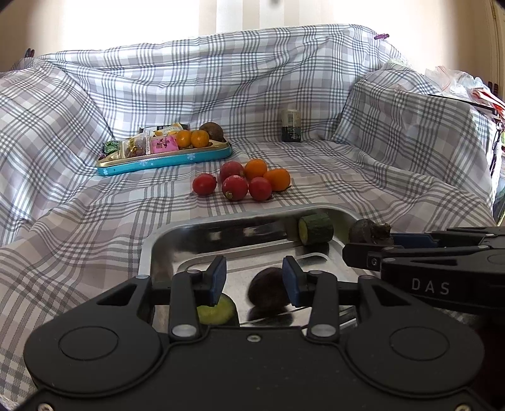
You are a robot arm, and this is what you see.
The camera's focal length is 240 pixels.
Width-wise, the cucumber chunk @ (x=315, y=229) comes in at 4.1 cm.
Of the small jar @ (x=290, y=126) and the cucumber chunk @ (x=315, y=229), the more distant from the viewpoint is the small jar.
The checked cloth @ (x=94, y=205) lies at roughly 30.3 cm from the camera.
